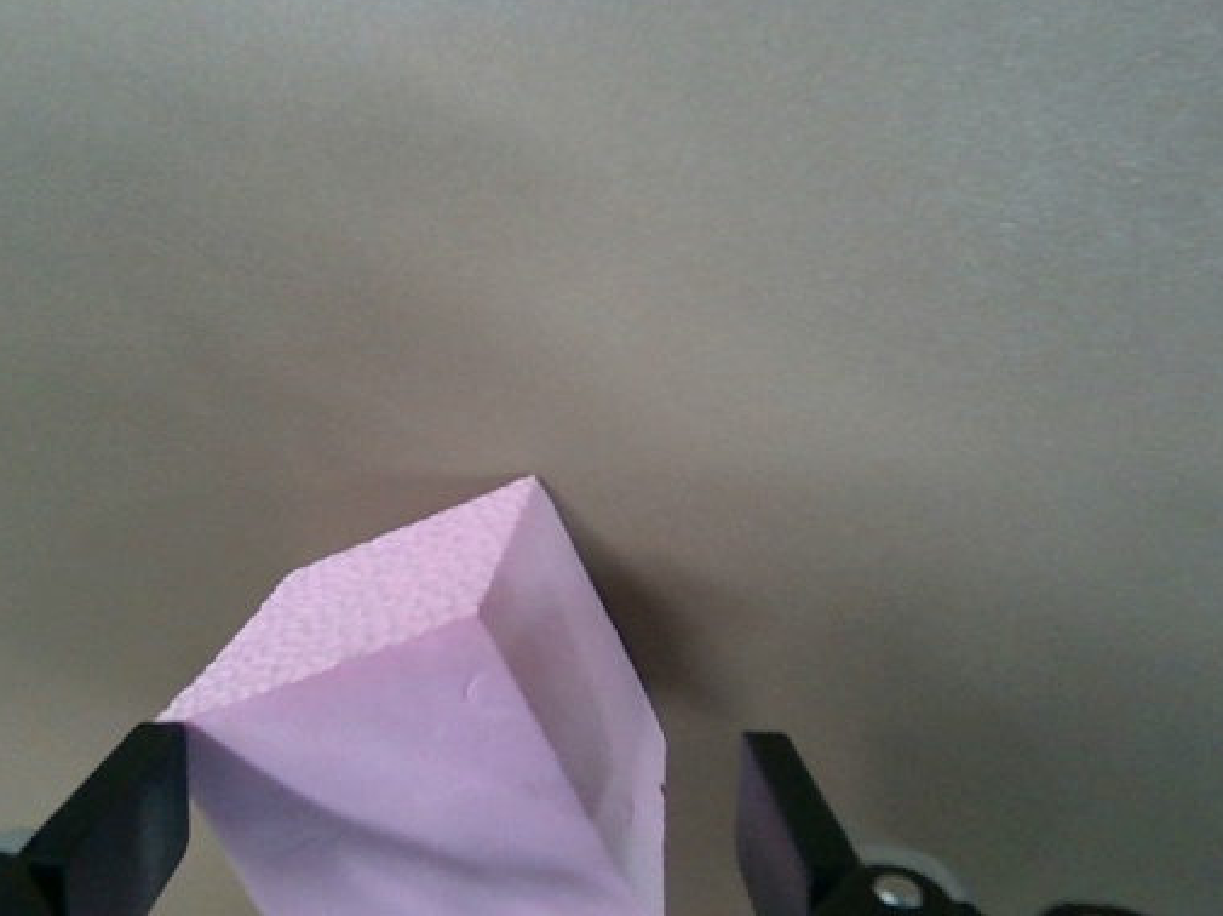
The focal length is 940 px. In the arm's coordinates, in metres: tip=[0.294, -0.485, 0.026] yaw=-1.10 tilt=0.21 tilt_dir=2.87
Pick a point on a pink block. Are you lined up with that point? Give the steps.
Pink block: pixel (444, 803)
Going straight down, the gripper lands at: (464, 777)
Gap right in the image ≈ 0.003 m
Gap up in the image ≈ 0.012 m (measured parallel to the ground, though from here the point appears below the landing spot)
Image right, in the arm's axes = (cos(yaw), sin(yaw)) = (cos(-1.10), sin(-1.10)) = (0.454, -0.891)
Image up, in the arm's axes = (-sin(yaw), cos(yaw)) = (0.891, 0.454)
Move = gap right × image right + gap up × image up = 0.003 × (0.454, -0.891) + 0.012 × (0.891, 0.454) = (0.012, 0.003) m
New position = tip + move = (0.294, -0.485) + (0.012, 0.003) = (0.306, -0.482) m
Distance to move = √(0.012² + 0.003²) = 0.012 m
Lined up (within 0.02 m)? 0.012 < 0.02, so yes
